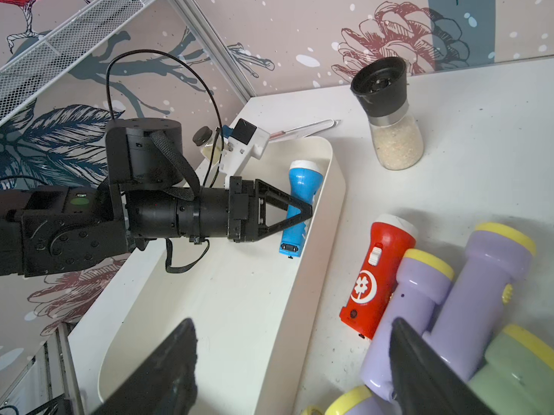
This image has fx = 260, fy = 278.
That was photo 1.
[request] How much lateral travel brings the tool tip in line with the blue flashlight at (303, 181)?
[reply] 0.012 meters to the right
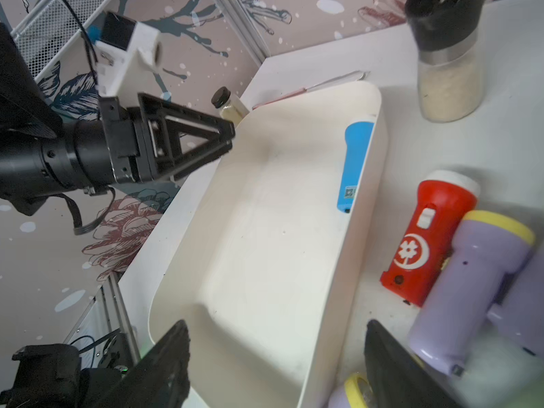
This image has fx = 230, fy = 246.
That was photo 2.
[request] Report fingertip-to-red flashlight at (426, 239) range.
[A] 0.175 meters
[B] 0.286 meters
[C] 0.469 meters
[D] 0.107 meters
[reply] A
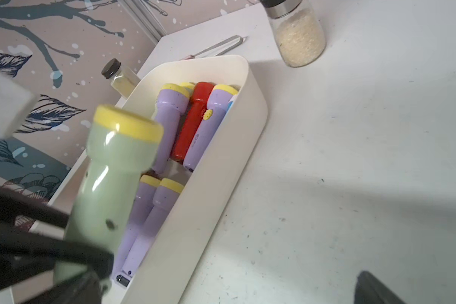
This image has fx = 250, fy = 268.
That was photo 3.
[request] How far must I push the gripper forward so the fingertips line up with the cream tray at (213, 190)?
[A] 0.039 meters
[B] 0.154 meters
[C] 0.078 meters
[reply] B
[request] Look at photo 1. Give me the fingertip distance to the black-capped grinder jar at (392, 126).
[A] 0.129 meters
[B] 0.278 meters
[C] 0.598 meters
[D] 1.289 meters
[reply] B
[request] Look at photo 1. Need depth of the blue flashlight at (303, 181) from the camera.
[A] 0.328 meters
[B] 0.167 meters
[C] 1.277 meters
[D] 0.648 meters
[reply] A
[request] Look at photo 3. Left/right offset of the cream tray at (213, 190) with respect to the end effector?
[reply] 0.017 meters to the left
